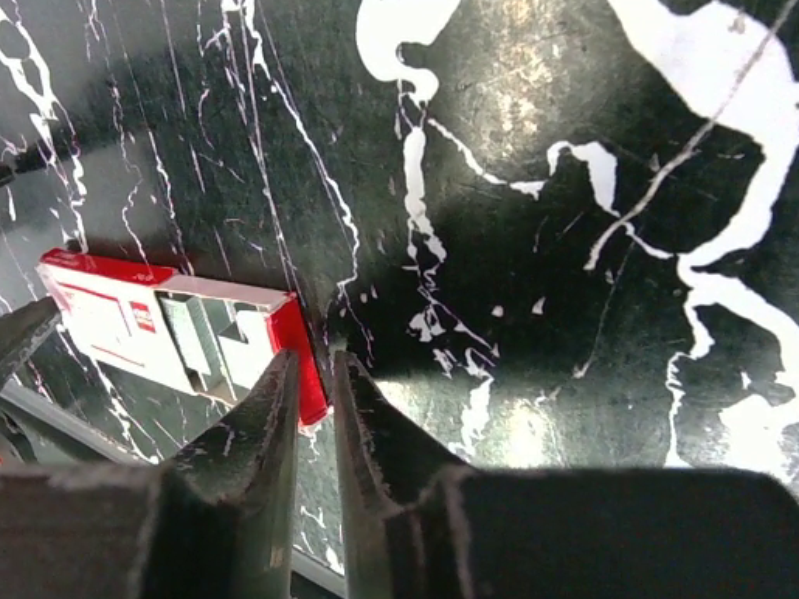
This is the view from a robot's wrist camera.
The sideways correction needed to align the end effector with the red-and-white box at (200,335) is 3.3 cm to the left.
The approach-axis offset between the TCP and the red-and-white box at (200,335) is 1.7 cm.
